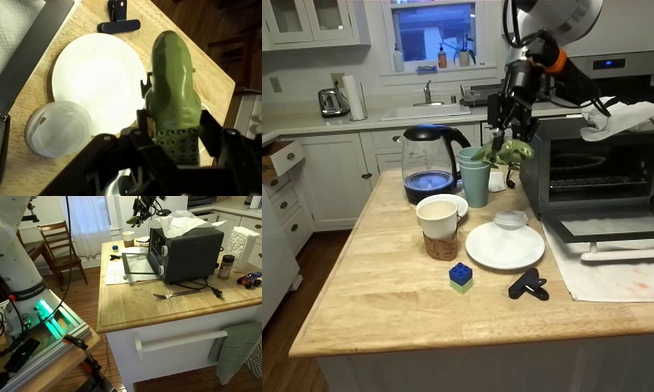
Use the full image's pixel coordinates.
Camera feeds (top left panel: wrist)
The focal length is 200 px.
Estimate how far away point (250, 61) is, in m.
1.500
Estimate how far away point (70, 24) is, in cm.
32.4
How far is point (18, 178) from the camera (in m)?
0.289
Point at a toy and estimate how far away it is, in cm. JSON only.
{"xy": [172, 82], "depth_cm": 14.1}
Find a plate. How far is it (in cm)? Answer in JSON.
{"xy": [99, 78], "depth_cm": 34.9}
